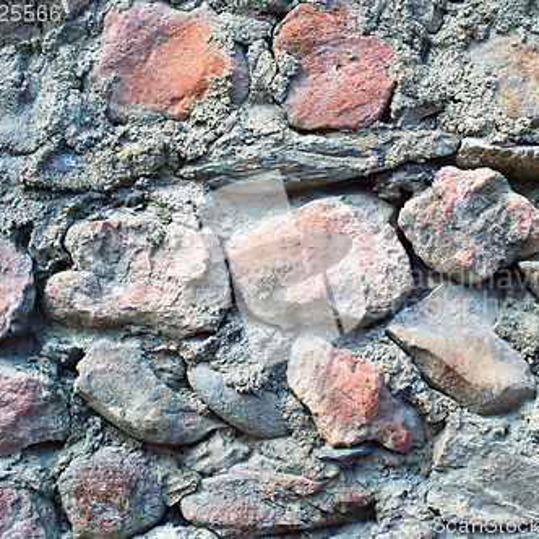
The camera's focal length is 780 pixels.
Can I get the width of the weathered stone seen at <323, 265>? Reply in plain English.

The true width of the weathered stone seen at <323, 265> is 20.0 cm.

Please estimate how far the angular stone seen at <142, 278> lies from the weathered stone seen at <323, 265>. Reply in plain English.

A string stretched from the angular stone seen at <142, 278> to the weathered stone seen at <323, 265> would measure 20.5 cm.

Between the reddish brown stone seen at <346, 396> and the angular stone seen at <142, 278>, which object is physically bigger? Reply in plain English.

Comparing the real dimensions of the angular stone seen at <142, 278> and the reddish brown stone seen at <346, 396>, the bigger is the angular stone.

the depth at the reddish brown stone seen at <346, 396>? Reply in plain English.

Seen from the camera, the reddish brown stone seen at <346, 396> lies at a depth of 86.4 cm.

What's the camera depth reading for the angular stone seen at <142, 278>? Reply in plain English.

In this image, the depth of the angular stone seen at <142, 278> is roughly 87.5 cm.

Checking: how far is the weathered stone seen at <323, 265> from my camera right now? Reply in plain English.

The range from the camera to the weathered stone seen at <323, 265> is 88.7 cm.

